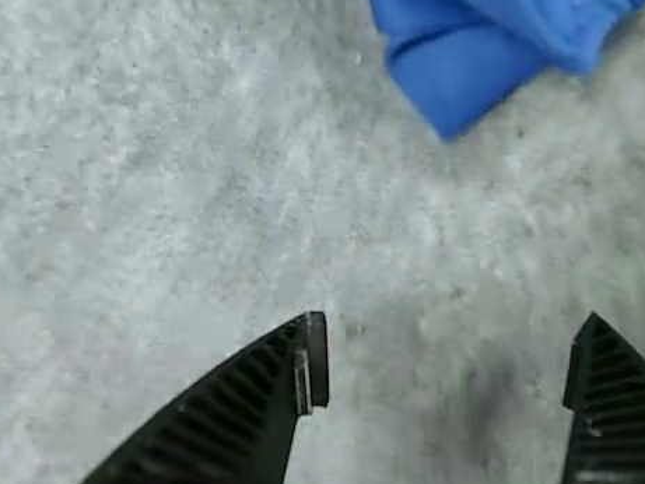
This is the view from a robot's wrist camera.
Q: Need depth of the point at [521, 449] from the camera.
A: 16.0cm.
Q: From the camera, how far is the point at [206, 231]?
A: 14.3cm.
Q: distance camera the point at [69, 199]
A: 14.0cm.
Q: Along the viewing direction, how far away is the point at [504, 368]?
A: 15.4cm.
